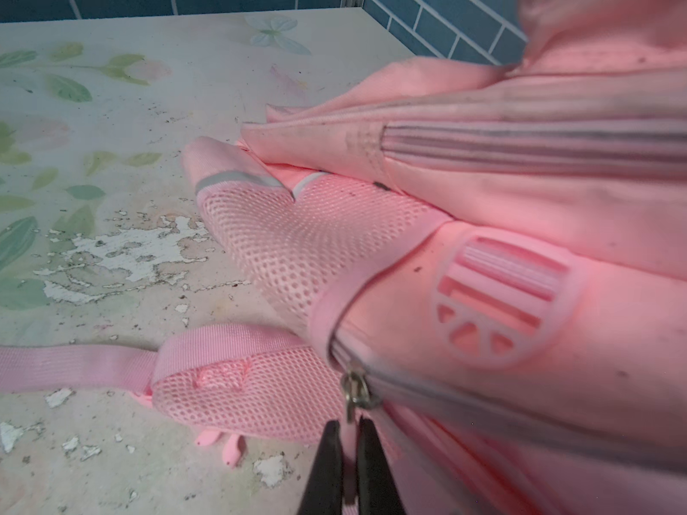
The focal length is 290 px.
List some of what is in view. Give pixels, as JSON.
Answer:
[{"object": "mesh shoulder strap", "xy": [252, 392]}, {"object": "metal zipper slider", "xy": [354, 392]}]

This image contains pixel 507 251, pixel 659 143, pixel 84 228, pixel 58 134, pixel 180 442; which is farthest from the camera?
pixel 58 134

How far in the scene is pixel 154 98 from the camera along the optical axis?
325 mm

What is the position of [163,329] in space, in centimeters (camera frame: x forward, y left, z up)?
(20.4, 12.7, -4.8)

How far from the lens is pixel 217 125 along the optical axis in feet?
1.065

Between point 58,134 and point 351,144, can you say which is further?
point 58,134

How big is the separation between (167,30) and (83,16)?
0.402ft

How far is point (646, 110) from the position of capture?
72mm

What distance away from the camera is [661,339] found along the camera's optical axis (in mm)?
71

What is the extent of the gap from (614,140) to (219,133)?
0.331 m

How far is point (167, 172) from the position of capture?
27.6 centimetres

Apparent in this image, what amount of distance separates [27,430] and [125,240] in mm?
125

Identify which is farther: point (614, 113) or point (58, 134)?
point (58, 134)

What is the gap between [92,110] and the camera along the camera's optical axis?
29.7 centimetres

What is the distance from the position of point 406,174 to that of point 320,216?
3.9 centimetres

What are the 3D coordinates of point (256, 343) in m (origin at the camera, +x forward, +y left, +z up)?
(0.195, 0.058, -0.055)

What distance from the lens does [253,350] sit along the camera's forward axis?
0.193 metres

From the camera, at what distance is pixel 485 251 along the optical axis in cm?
9.7
